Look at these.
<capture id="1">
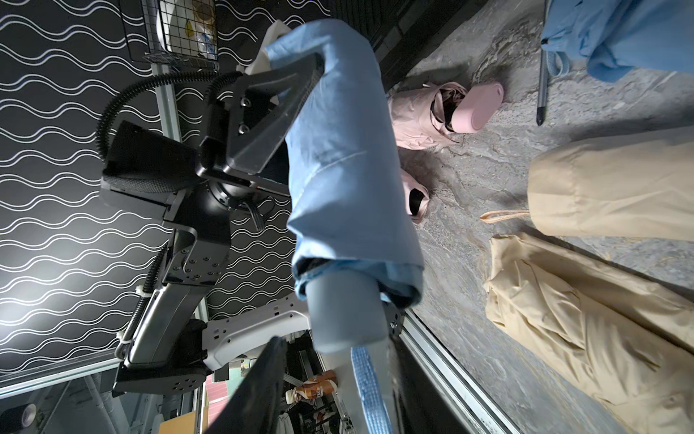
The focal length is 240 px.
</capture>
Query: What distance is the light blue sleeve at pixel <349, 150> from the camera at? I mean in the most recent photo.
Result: 0.110m
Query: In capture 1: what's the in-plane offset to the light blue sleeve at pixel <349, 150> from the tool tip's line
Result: 0.005m right, then 0.062m up
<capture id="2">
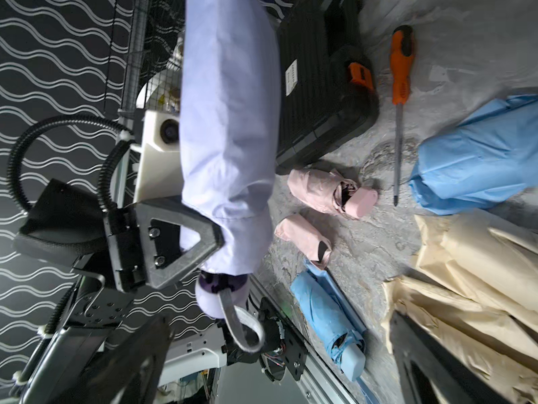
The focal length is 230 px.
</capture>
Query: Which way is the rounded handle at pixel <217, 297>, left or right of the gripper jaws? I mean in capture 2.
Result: left
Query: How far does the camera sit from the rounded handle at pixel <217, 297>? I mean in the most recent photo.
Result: 0.161m
